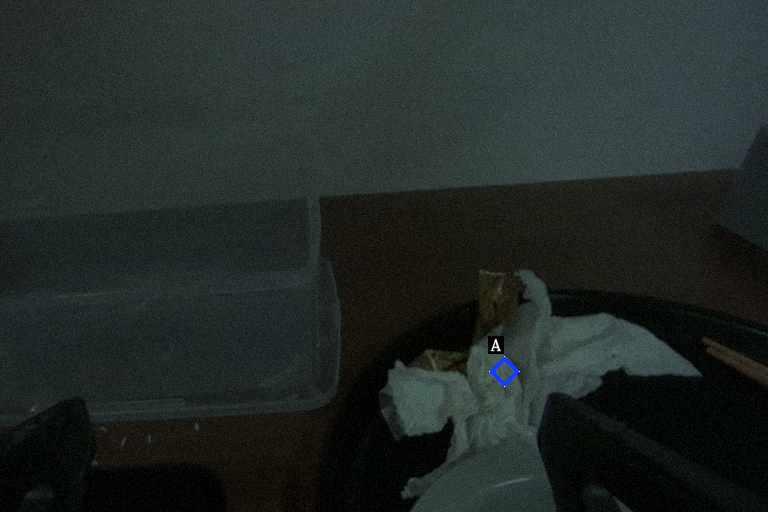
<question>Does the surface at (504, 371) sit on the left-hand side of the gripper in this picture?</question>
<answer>no</answer>
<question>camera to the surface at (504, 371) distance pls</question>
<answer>about 27.8 cm</answer>
